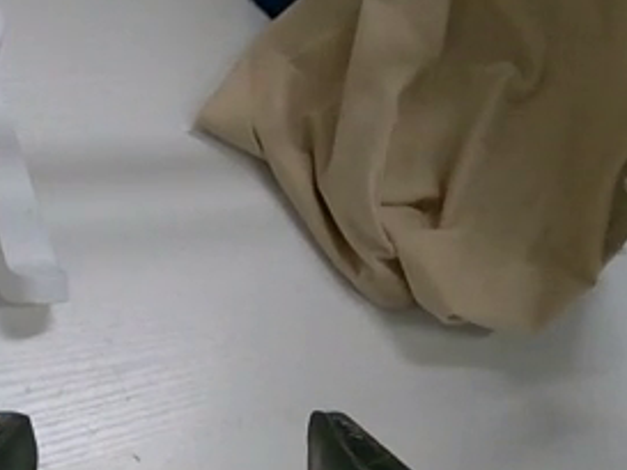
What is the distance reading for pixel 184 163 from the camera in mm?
567

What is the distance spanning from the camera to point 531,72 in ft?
2.083

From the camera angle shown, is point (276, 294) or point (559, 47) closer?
point (276, 294)

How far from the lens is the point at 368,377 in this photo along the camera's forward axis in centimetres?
55.3

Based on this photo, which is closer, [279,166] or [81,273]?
[81,273]

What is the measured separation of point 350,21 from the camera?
2.080 feet

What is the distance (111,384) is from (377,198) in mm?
216

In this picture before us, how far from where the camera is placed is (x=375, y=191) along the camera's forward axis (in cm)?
57.7

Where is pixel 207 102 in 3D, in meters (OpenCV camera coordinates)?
(-0.070, -0.086, 0.593)

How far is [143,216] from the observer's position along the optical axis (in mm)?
528

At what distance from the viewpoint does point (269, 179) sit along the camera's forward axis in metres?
0.600

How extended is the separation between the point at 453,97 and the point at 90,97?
0.244 metres

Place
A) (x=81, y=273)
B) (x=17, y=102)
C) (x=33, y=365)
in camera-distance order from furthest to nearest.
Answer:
(x=17, y=102)
(x=81, y=273)
(x=33, y=365)

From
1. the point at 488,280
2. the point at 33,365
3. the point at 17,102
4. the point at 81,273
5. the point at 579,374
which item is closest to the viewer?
the point at 33,365

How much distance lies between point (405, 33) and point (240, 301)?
218 millimetres

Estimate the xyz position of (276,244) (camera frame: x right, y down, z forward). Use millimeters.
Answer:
(-24, 6, 571)

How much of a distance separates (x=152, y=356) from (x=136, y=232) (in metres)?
0.080

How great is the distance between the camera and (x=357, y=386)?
0.543m

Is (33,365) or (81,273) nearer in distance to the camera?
(33,365)

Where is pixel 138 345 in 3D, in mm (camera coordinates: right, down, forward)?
(-95, 60, 479)

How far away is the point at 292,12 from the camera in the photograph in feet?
2.138

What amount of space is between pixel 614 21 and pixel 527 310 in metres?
0.192

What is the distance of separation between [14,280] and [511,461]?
1.086 ft
